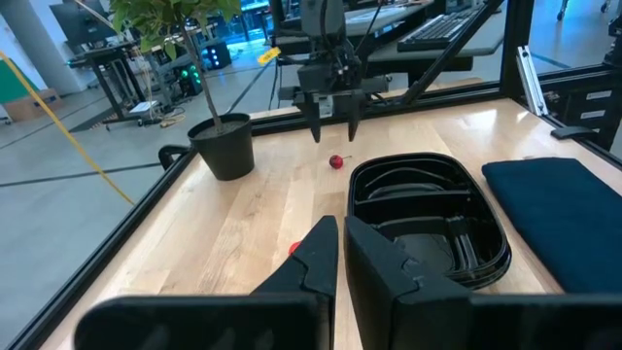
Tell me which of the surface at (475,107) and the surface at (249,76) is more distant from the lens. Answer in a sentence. Depth comparison of the surface at (475,107) and the surface at (249,76): the farther is the surface at (249,76).
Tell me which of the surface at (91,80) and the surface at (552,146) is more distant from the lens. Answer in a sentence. Depth comparison of the surface at (91,80) and the surface at (552,146): the farther is the surface at (91,80).
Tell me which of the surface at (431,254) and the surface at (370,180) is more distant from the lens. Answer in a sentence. Depth comparison of the surface at (431,254) and the surface at (370,180): the farther is the surface at (370,180).
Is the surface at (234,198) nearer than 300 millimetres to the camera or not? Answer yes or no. No
